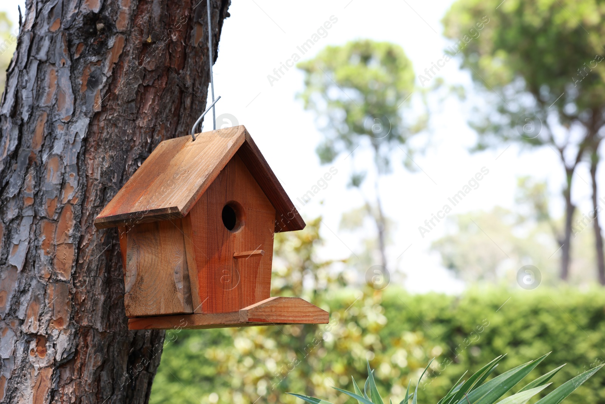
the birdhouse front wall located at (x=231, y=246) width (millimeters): 101
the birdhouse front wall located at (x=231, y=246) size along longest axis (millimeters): 186
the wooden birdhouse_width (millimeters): 206
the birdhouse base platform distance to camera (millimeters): 730
